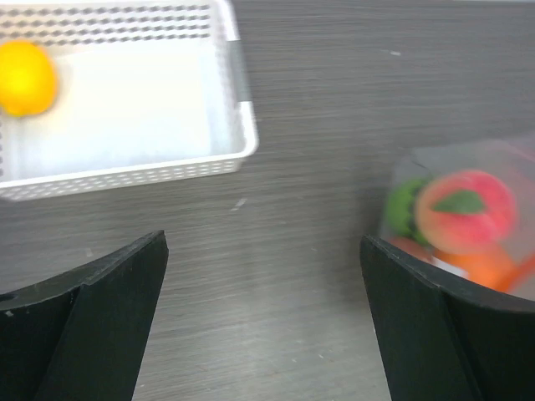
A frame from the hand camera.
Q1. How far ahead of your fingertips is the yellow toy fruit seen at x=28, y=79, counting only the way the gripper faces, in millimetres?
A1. approximately 247 mm

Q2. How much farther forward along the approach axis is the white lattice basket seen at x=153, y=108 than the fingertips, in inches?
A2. approximately 11.4 in

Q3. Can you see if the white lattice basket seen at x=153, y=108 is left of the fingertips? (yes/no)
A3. yes

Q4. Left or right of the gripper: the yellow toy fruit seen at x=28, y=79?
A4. left

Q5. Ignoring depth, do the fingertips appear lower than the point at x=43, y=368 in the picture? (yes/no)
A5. no

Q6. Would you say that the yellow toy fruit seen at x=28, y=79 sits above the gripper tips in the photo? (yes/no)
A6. yes

